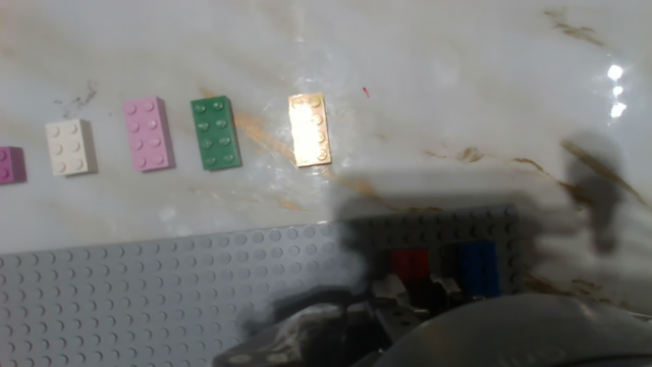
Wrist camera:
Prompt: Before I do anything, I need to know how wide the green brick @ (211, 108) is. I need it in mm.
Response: 17 mm.

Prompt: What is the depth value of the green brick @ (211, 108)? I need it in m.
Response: 0.209 m.

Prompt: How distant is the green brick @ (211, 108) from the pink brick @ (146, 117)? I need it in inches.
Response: 1.2 in.

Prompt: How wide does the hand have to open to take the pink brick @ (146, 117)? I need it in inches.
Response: 0.7 in.

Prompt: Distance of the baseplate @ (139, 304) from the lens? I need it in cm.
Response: 21.6 cm.

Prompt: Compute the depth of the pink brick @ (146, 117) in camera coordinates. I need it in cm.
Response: 20.9 cm.

